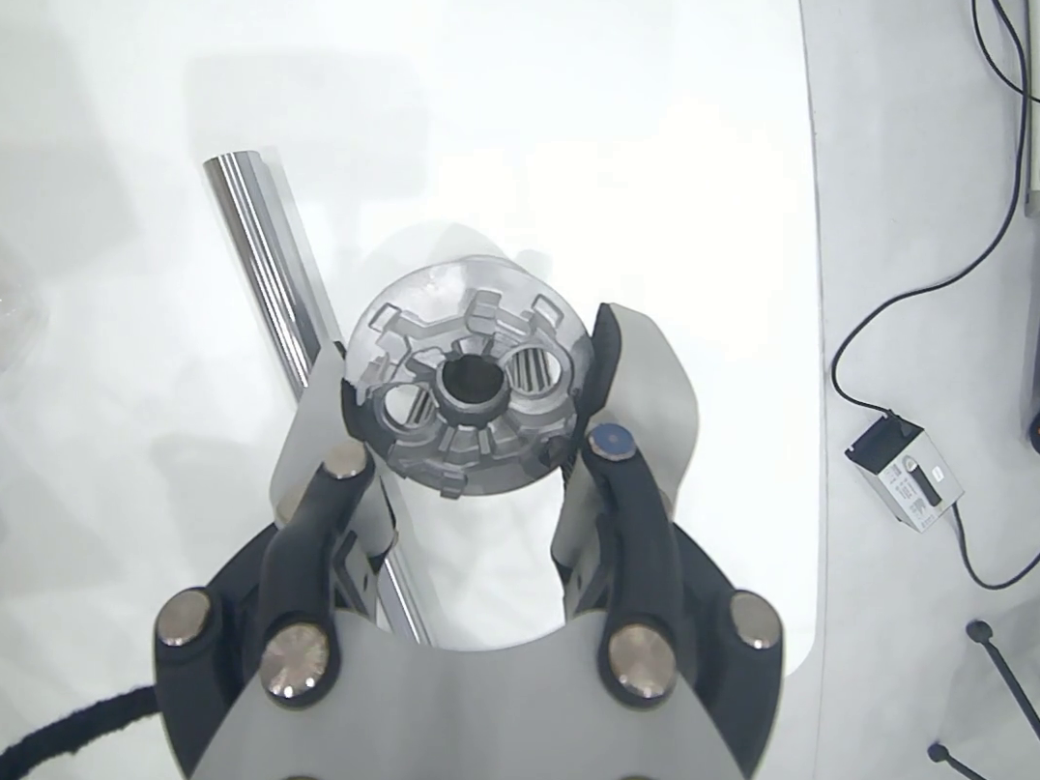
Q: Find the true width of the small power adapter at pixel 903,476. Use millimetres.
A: About 135 mm
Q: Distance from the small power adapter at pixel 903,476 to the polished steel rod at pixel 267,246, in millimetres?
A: About 1125 mm
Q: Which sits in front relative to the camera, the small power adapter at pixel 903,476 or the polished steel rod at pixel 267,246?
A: The polished steel rod
